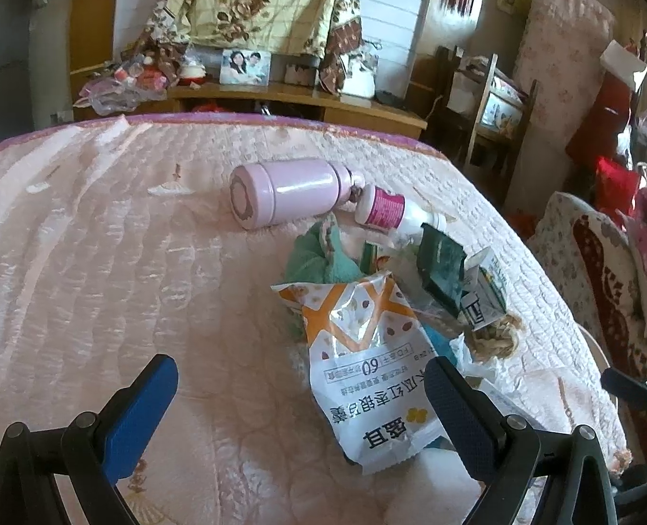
Is the distance from the camera to point (172,193) greater than the distance to point (466,174)? Answer yes or no.

no

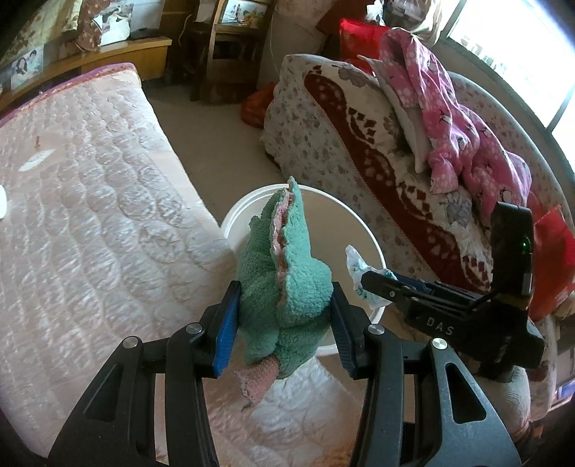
Is the distance from the camera to point (398,331) greater than the distance to point (437,327)? Answer yes or no.

yes

